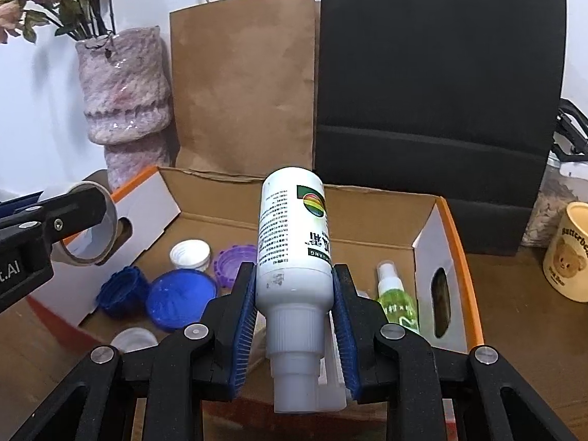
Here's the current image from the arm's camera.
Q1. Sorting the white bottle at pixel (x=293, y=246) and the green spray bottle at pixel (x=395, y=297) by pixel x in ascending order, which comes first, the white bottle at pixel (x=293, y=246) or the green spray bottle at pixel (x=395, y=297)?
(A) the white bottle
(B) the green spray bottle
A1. (A) the white bottle

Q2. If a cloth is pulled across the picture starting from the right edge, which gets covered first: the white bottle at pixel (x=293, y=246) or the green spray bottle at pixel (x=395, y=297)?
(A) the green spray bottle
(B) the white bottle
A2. (A) the green spray bottle

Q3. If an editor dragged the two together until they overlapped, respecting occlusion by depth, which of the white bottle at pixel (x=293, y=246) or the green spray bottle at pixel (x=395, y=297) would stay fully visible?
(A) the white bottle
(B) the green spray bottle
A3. (A) the white bottle

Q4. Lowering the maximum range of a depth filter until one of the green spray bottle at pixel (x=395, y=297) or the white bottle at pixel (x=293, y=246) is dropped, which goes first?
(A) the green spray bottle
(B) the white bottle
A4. (A) the green spray bottle

